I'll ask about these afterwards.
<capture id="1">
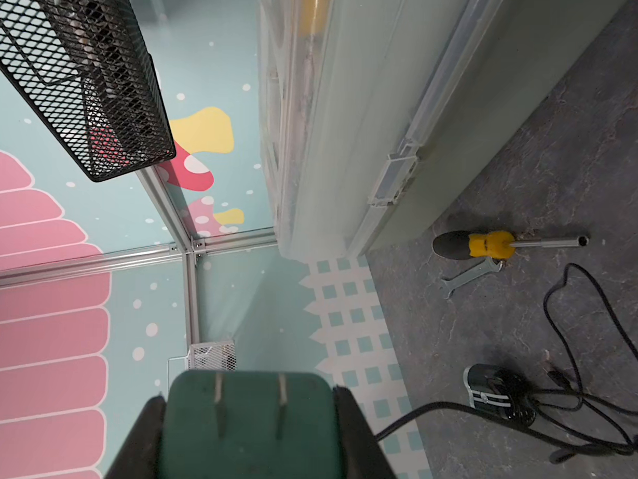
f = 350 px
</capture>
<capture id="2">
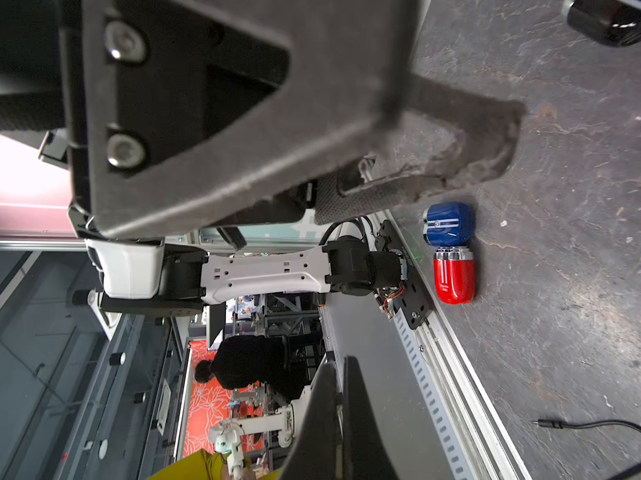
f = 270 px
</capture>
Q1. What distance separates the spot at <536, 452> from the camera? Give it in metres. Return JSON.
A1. {"answer_m": 0.261}

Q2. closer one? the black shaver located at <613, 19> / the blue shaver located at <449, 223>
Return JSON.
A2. {"answer": "black shaver"}

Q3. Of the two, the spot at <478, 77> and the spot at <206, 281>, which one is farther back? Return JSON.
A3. {"answer": "spot at <206, 281>"}

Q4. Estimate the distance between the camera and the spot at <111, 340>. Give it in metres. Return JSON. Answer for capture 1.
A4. {"answer_m": 0.749}

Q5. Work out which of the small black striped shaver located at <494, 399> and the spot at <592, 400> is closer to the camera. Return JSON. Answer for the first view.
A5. {"answer": "spot at <592, 400>"}

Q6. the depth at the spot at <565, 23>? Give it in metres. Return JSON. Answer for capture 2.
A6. {"answer_m": 0.237}

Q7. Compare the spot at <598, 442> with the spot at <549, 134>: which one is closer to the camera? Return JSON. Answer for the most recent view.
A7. {"answer": "spot at <598, 442>"}

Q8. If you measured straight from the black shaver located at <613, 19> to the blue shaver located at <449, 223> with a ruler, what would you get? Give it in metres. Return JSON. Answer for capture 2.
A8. {"answer_m": 0.213}

